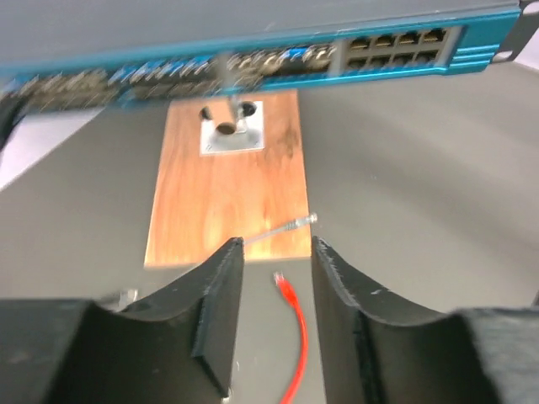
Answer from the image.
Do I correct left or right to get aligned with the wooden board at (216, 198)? For alignment with the wooden board, the direction of travel is left.
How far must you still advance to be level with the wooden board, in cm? In the gripper's forward direction, the gap from the tips to the wooden board measures 22.6 centimeters.
